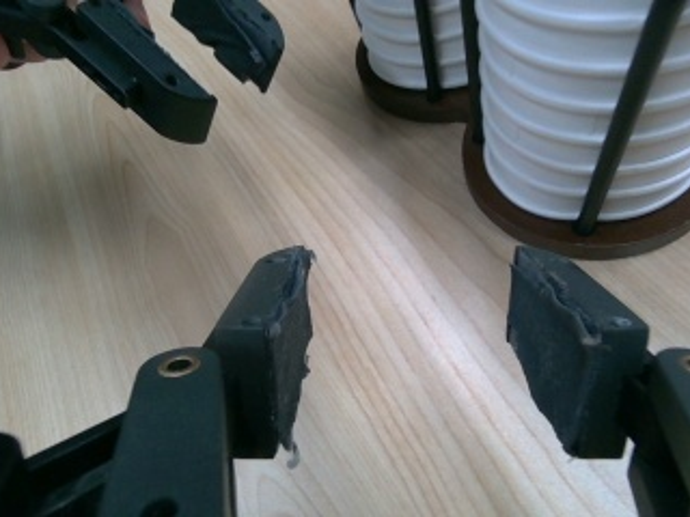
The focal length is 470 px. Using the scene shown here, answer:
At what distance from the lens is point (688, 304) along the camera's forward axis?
16.2 cm

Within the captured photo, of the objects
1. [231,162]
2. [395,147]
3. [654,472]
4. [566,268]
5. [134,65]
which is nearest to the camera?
[654,472]

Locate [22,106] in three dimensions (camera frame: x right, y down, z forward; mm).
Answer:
(-250, -118, 377)

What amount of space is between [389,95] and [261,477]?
0.623ft

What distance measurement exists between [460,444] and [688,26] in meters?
0.140

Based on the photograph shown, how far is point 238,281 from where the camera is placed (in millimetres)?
229

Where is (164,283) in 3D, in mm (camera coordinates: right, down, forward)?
(-91, 13, 242)

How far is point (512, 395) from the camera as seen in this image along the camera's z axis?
0.544 ft

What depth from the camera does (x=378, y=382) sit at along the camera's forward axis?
0.184 m

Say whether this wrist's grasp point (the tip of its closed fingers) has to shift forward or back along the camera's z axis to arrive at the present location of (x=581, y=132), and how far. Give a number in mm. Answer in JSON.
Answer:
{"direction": "forward", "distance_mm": 29}

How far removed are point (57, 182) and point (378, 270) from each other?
23.4cm

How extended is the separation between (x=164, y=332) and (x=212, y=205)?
73mm

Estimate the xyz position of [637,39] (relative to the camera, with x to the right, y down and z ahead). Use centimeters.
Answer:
(7.2, -5.4, 11.1)

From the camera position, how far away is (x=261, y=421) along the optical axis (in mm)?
76

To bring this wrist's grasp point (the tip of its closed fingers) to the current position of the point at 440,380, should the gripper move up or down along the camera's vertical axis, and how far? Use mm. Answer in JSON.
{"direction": "down", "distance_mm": 40}

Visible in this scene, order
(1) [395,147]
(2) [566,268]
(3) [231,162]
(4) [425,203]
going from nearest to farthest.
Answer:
(2) [566,268]
(4) [425,203]
(1) [395,147]
(3) [231,162]

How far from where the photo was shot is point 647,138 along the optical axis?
0.136 m

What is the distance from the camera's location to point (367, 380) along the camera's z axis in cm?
18.5

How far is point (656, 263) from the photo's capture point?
0.173 meters

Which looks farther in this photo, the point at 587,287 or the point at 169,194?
the point at 169,194

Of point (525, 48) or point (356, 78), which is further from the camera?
point (356, 78)

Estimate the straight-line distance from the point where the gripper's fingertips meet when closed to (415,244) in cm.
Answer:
10.0

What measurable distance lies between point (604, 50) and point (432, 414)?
0.423 ft

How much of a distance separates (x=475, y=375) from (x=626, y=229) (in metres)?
0.080

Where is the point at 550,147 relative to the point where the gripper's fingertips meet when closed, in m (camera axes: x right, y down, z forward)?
(0.053, -0.043, 0.041)

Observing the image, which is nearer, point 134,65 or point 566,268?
point 566,268

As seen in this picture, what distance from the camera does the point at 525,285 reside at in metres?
0.093
